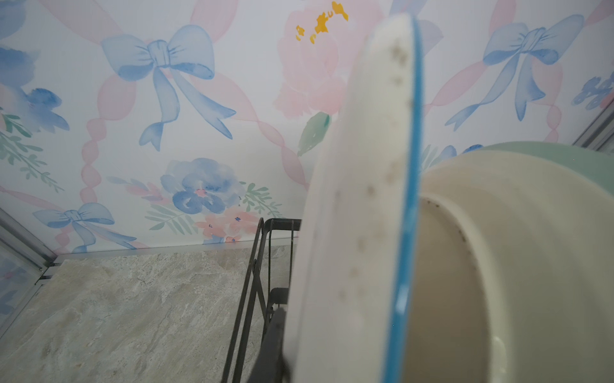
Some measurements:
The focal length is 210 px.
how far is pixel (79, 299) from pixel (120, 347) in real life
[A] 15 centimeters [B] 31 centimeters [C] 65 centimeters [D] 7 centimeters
A
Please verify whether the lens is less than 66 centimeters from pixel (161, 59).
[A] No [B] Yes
B
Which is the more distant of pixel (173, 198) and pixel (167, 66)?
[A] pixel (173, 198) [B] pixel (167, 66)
A
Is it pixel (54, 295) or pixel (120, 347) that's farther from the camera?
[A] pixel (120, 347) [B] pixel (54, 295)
B
